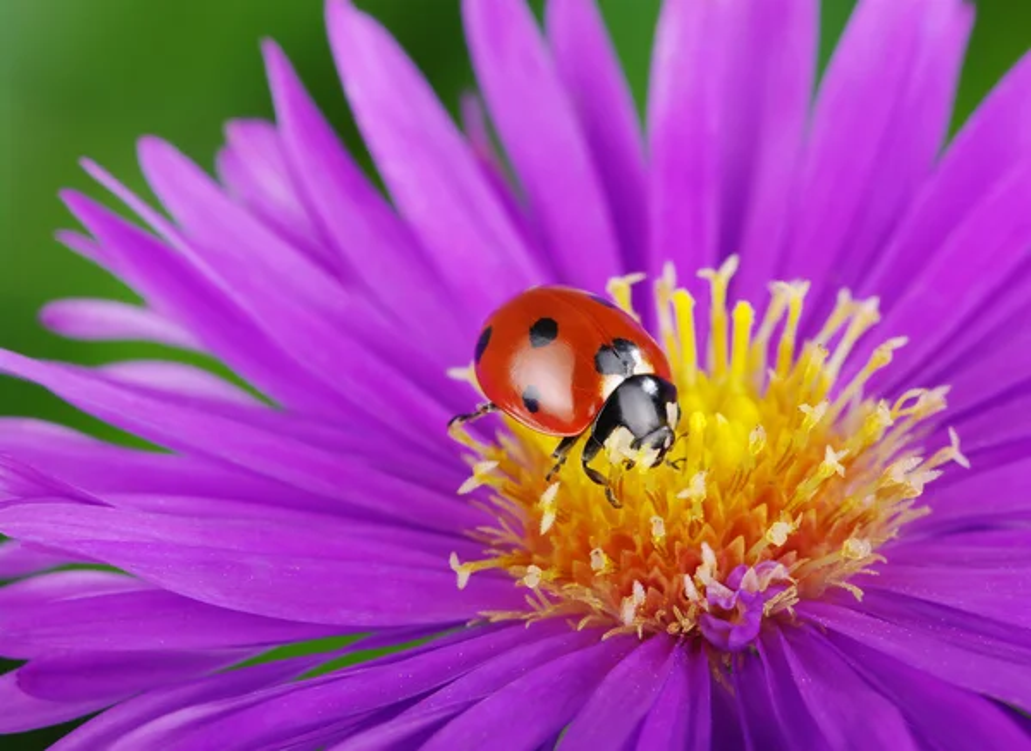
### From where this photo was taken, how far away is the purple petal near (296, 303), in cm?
Looks like 6.2 centimeters.

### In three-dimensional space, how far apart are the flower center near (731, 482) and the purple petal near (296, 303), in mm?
~14 millimeters

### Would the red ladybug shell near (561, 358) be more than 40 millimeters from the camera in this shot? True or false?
true

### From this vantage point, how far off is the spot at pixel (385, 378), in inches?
Approximately 2.5 inches.

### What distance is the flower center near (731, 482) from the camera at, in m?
Estimated at 0.059 meters.

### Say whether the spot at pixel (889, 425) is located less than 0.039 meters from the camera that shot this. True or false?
false

